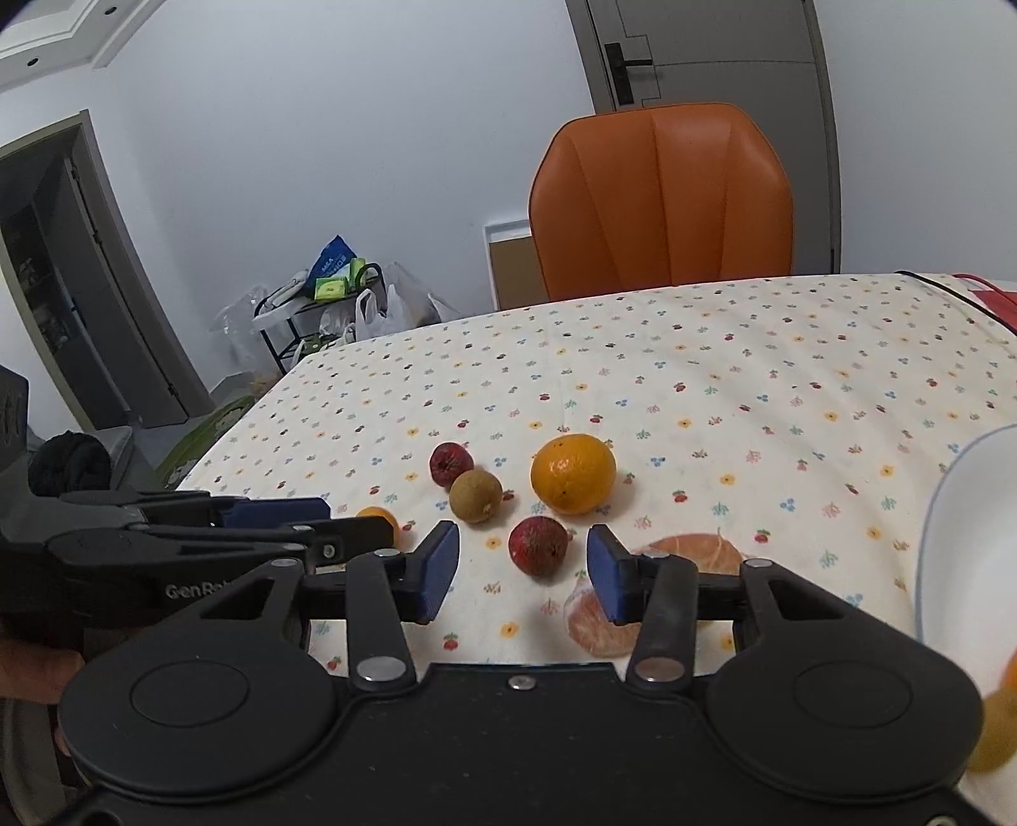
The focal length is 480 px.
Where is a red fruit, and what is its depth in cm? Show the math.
Pixel: (538, 543)
Endpoints: (530, 574), (544, 516)
Size in the image = sqrt((544 - 530)**2 + (574 - 516)**2) = 60 px
Physical size ~ 2.6 cm
Depth = focal length * physical size / size in the image = 480 * 2.6 / 60 = 20.8 cm
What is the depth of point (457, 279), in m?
1.918
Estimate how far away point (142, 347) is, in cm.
217.3
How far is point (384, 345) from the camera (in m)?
0.474
